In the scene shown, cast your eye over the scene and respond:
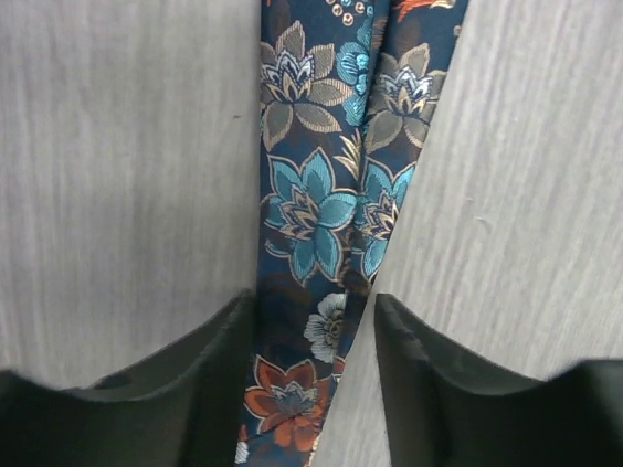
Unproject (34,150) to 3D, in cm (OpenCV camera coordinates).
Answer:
(-8.4, -2.5, 13.5)

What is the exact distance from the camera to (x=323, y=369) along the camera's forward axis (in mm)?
142

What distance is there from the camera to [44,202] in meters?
0.140

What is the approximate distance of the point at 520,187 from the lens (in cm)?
14.9

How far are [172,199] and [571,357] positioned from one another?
6.53 inches

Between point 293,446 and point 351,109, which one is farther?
point 293,446

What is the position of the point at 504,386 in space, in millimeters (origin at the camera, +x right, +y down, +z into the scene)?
(31, 24, 66)

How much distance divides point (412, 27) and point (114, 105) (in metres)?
0.090

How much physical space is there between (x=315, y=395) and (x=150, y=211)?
0.269ft

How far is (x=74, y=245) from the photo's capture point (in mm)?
144

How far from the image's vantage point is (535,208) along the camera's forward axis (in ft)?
0.497

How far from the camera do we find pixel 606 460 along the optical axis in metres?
0.035

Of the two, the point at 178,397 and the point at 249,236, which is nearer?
the point at 178,397

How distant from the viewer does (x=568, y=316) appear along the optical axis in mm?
165

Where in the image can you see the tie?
(316, 201)

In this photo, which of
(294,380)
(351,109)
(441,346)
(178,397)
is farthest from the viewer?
(294,380)

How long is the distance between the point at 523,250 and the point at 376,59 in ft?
0.288

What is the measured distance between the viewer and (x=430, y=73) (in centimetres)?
12.3
